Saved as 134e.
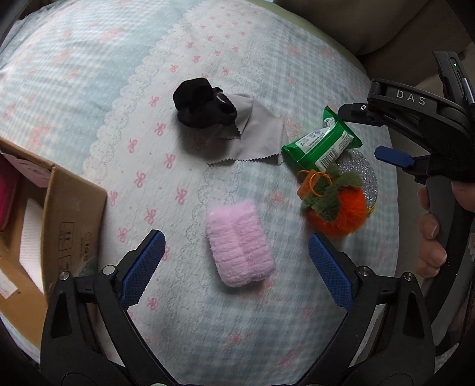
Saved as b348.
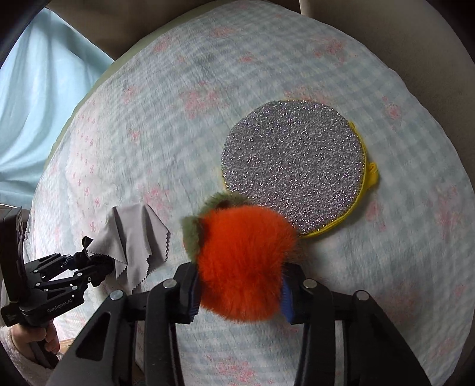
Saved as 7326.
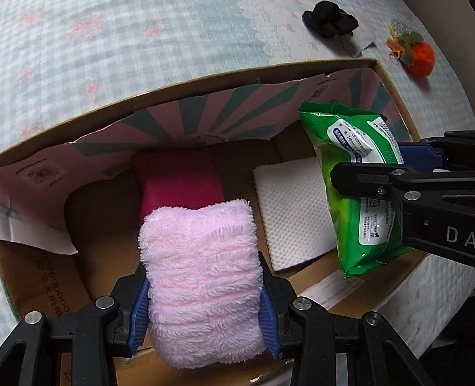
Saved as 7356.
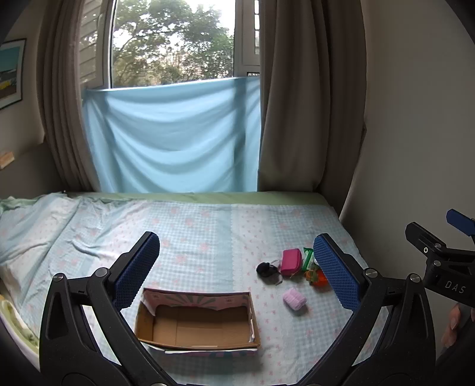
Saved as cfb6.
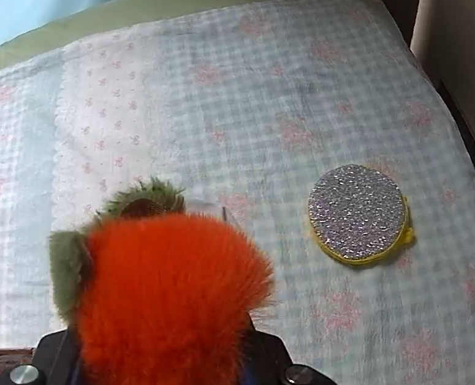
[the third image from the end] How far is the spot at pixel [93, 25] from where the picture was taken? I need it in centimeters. approx. 21 cm
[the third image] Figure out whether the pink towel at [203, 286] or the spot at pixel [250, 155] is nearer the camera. the pink towel at [203, 286]
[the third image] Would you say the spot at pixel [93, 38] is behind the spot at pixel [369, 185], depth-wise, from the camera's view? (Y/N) Y
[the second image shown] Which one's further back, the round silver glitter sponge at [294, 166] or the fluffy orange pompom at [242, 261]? the round silver glitter sponge
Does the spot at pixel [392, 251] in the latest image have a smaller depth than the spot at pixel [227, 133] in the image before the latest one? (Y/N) Y
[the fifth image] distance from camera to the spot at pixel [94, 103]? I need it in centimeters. approx. 51 cm
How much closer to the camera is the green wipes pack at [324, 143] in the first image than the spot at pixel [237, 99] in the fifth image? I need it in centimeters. 28 cm
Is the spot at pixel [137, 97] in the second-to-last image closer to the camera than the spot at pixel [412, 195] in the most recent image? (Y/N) N
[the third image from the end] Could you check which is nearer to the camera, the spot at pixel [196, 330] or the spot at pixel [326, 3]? the spot at pixel [196, 330]
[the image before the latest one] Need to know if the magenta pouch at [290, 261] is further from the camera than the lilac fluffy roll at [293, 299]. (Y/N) Y
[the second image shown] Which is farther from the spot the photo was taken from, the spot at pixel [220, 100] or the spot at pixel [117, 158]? the spot at pixel [117, 158]
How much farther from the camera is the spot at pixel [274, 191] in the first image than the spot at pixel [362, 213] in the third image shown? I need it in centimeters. 8 cm
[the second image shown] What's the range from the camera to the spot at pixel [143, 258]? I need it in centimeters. approx. 17 cm
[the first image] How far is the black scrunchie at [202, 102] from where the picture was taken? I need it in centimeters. approx. 17 cm
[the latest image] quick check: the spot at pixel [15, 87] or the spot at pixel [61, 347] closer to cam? the spot at pixel [61, 347]
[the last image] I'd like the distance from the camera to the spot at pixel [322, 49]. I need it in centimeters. approx. 50 cm
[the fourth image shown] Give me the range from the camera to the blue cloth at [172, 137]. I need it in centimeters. approx. 107 cm
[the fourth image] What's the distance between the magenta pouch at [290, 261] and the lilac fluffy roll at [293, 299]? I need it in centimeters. approx. 15 cm
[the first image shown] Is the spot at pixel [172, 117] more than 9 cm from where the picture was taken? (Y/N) Y
